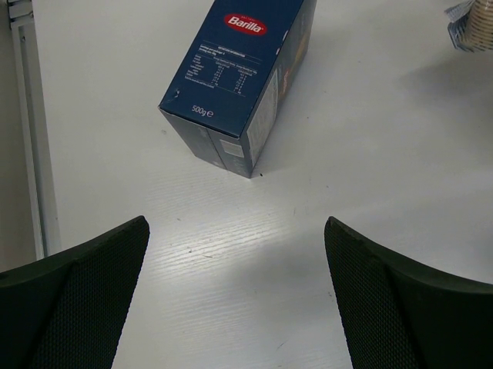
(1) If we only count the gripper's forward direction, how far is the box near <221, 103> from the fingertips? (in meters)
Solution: 0.13 meters forward.
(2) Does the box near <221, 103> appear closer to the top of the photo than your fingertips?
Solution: Yes.
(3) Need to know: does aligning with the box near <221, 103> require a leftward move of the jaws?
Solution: Yes.
